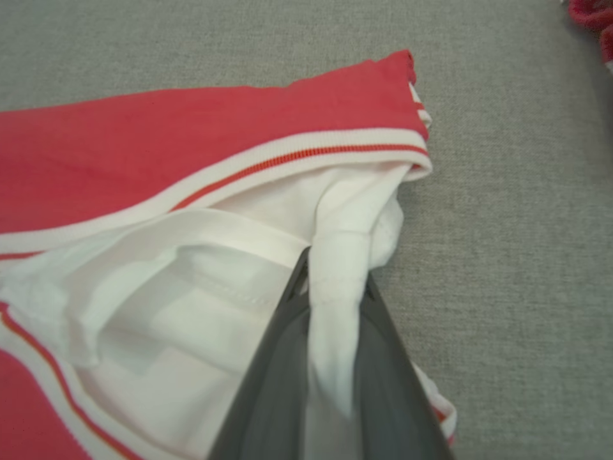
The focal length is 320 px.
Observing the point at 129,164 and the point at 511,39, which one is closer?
the point at 129,164

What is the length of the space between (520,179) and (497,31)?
9.4 cm

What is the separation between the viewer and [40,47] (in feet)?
0.596

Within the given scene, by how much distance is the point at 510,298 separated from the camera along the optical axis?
0.356 ft

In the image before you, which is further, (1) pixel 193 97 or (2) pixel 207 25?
(2) pixel 207 25

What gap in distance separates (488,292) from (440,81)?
0.332ft

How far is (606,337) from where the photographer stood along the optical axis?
0.102 m

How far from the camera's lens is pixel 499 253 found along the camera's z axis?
114 millimetres

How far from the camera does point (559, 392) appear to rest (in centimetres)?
9.8

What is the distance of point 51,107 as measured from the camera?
15.8 centimetres

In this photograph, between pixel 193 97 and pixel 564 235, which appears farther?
pixel 193 97

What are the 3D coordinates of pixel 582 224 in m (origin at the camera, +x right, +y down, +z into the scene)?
(0.108, -0.002, 0.116)

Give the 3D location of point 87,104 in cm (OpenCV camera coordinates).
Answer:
(-10.7, -6.2, 15.6)

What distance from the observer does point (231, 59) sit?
0.162 meters

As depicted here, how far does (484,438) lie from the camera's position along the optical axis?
0.096 meters

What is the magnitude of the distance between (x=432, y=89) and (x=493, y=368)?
12.1 centimetres

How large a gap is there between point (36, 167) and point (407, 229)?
0.162 metres

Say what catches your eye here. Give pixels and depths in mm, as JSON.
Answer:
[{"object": "garment", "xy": [165, 141], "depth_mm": 139}]
